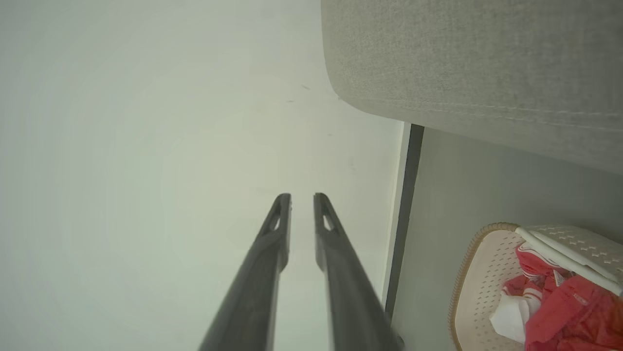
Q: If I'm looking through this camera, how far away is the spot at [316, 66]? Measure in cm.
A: Looks like 55.7cm.
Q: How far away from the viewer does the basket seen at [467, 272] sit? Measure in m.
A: 0.422m from the camera.
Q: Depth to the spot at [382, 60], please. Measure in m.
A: It's about 0.220m away.
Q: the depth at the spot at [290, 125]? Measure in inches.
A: Somewhere near 23.9in.
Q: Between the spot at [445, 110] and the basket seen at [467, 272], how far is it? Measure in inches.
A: Best guess: 14.2in.
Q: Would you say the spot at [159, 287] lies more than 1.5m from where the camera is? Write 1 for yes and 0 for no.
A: 0
